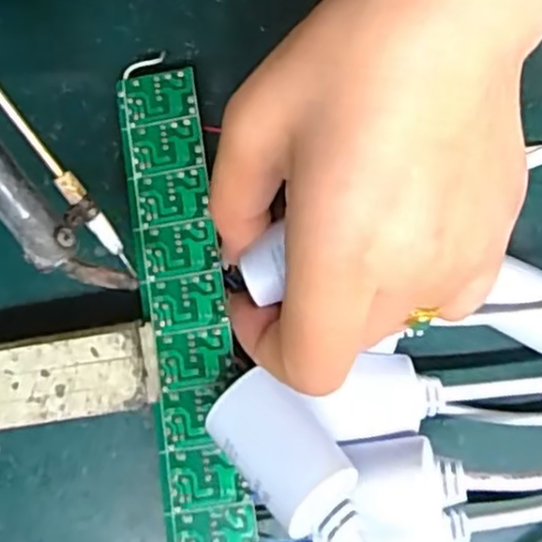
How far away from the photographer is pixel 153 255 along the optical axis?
0.256 m

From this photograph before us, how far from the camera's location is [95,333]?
0.792 feet

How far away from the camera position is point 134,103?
0.838ft

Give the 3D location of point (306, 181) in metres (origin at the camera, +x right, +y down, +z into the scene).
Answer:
(0.009, -0.024, 0.178)

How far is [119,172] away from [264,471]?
124 mm

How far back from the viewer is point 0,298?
269 millimetres

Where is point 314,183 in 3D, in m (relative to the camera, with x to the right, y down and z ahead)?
(0.011, -0.023, 0.176)

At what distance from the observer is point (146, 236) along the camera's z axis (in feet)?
0.842

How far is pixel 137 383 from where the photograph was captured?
9.43 inches

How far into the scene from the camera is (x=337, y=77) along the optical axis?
0.175 m

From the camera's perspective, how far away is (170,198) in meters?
0.255

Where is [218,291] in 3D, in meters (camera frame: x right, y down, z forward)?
(-0.019, 0.005, 0.254)

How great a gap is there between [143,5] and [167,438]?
0.548 feet

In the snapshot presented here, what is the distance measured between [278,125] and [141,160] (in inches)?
3.35

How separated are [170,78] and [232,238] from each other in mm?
72

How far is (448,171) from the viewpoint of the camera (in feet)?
0.594
